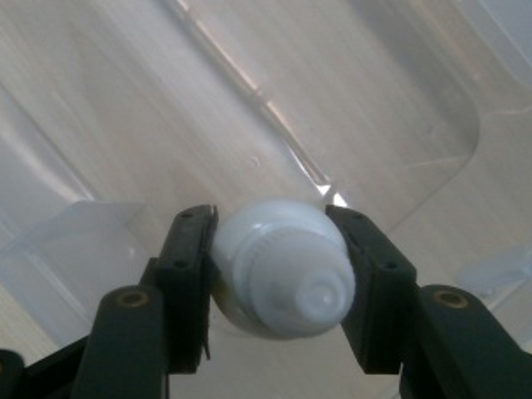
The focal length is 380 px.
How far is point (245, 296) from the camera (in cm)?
7.6
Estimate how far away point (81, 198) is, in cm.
19.0
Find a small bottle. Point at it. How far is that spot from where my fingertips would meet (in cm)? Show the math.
Where the fingertips would meet: pixel (262, 232), depth: about 11.2 cm
Small bottle: pixel (282, 293), depth: about 6.9 cm
Forward = object depth - fingertip depth = 6.9 - 11.2 = -4.3 cm
Right of the fingertips: about 0.0 cm
Down from the fingertips: about 0.9 cm
Straight-line distance = sqrt(forward^2 + right^2 + down^2) = sqrt((-4.3)^2 + 0.0^2 + 0.9^2) = 4.4 cm
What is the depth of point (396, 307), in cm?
7.4
